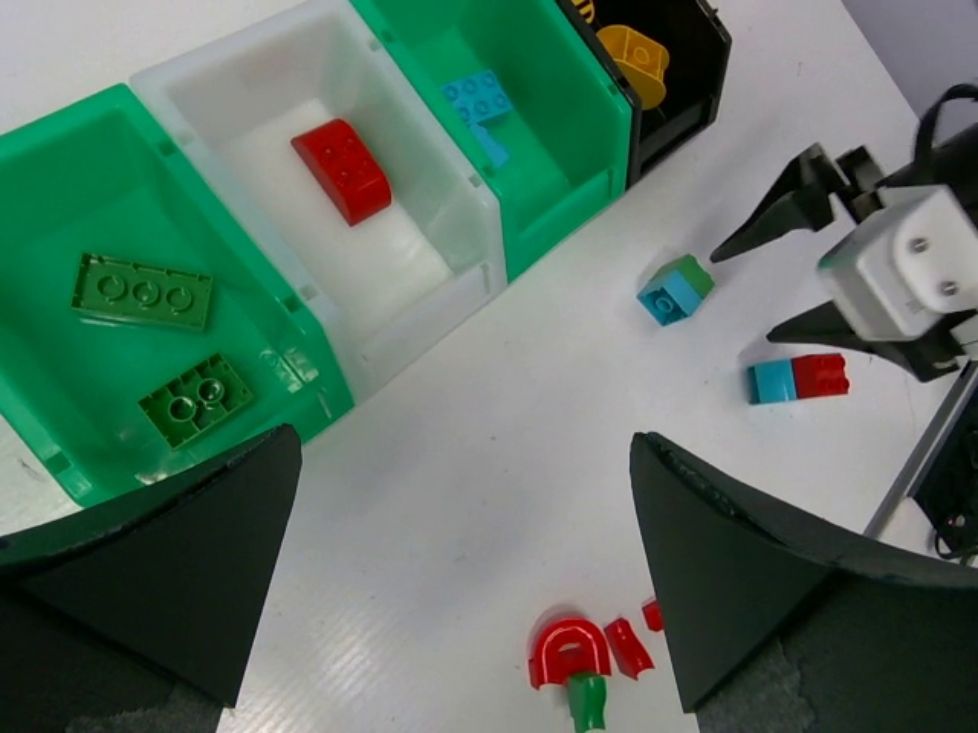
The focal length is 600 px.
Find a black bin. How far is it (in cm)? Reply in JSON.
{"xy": [688, 26], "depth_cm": 43.4}
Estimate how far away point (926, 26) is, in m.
0.610
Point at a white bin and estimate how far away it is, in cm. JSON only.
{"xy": [391, 281], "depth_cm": 37.8}
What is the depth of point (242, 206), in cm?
27.6
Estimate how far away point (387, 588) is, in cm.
34.7
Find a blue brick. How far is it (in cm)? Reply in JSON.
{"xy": [477, 95], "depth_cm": 40.0}
